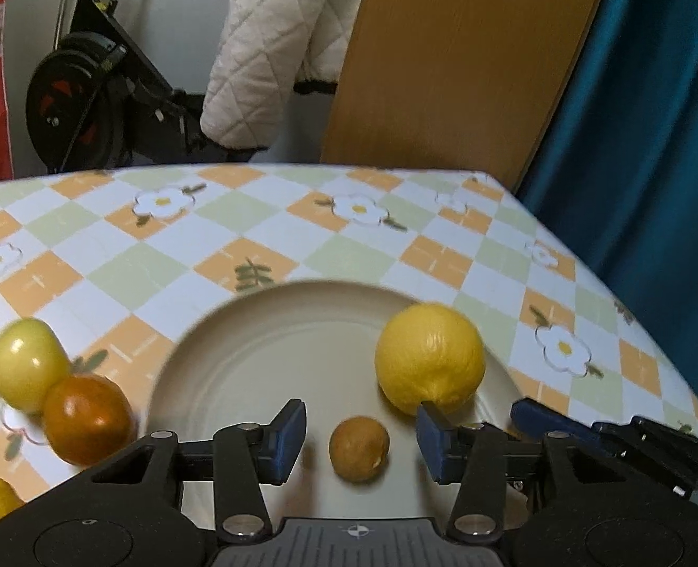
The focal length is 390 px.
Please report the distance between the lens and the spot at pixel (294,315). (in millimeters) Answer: 229 millimeters.
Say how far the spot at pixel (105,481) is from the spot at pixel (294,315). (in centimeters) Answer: 16.4 centimeters.
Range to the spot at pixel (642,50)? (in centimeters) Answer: 36.9 centimeters.
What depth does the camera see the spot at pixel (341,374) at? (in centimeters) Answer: 21.4 centimeters.
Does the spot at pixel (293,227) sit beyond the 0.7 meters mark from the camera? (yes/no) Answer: No.
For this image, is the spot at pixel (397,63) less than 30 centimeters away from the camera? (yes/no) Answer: No.
